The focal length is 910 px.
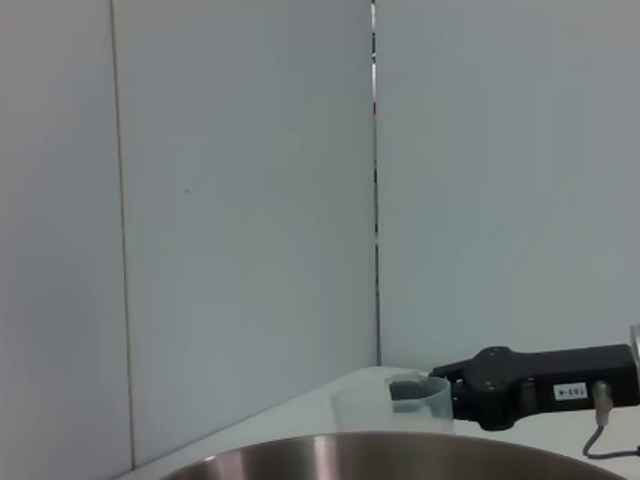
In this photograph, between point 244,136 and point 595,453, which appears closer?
point 595,453

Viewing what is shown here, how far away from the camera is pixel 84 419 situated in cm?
62.6

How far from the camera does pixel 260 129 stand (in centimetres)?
80.5

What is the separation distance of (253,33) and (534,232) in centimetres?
34.4

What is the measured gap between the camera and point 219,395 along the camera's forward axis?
0.759 m

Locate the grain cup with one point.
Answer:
[420,394]

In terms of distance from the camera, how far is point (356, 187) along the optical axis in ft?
3.143

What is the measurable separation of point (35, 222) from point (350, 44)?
0.456m

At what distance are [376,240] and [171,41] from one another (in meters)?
0.378

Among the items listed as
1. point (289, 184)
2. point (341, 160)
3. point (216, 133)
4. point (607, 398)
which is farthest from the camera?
point (341, 160)

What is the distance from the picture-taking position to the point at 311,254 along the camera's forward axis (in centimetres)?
88.4

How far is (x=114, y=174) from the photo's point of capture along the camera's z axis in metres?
0.648

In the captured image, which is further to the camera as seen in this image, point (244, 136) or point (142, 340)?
point (244, 136)

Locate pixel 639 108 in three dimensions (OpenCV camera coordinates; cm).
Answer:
(29.3, -12.1, 86.7)

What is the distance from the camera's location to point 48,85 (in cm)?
59.5

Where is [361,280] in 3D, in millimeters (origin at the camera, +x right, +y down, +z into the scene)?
(44, 43, 972)

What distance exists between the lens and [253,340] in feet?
2.628

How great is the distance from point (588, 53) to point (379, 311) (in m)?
0.338
